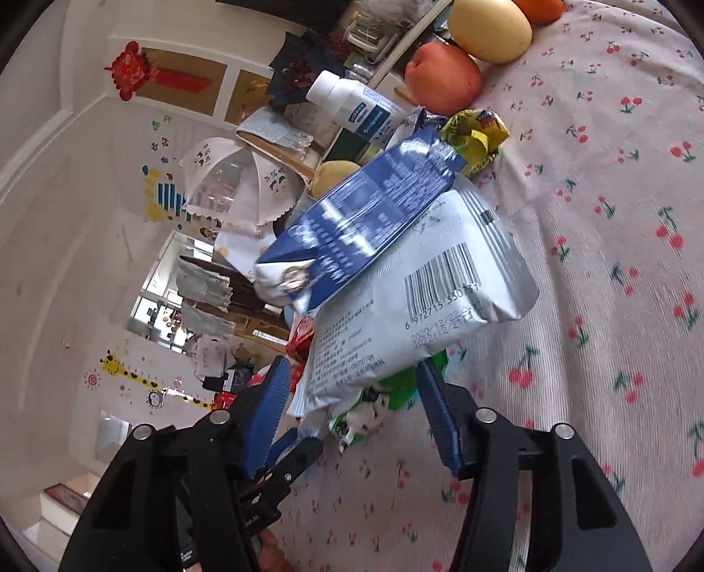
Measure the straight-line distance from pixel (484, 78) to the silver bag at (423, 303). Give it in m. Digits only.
0.251
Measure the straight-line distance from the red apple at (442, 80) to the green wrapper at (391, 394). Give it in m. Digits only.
0.247
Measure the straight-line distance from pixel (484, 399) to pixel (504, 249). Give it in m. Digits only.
0.067
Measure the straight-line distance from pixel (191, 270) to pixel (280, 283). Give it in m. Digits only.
1.442
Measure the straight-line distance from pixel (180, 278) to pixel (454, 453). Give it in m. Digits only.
1.641
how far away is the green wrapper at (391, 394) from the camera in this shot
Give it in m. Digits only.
0.147
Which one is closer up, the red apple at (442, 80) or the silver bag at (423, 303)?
silver bag
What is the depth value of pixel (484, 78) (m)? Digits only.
0.195
